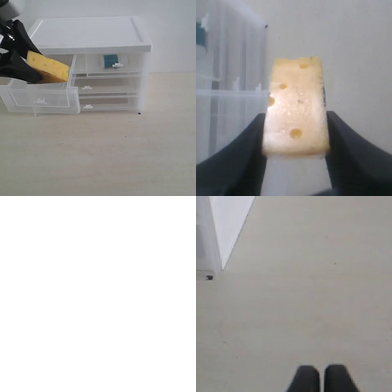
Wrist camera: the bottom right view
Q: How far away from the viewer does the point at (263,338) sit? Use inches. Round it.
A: 16 inches
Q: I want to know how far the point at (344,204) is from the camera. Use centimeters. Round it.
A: 63 centimeters
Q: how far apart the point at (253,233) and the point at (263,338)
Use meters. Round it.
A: 0.22 meters
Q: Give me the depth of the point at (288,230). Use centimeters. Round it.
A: 57 centimeters
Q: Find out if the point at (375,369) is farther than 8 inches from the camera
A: yep
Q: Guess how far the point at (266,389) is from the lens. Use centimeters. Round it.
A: 35 centimeters
